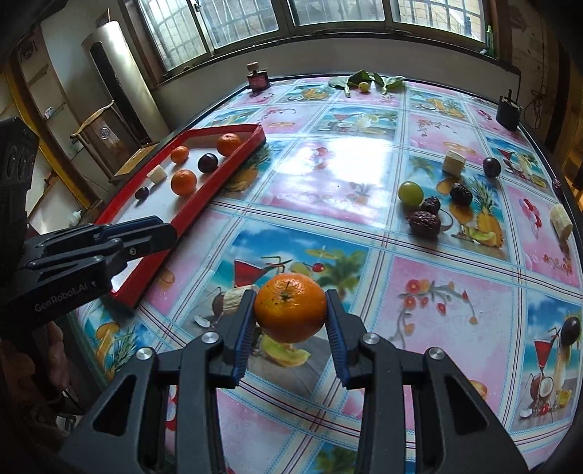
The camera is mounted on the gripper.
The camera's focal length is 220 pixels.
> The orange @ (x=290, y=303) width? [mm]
Around 34mm.
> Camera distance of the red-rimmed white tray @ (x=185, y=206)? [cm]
Around 22.2cm.
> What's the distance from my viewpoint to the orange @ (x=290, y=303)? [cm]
Around 9.7cm.
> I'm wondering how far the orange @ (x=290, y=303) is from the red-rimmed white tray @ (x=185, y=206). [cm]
Around 18.0cm.
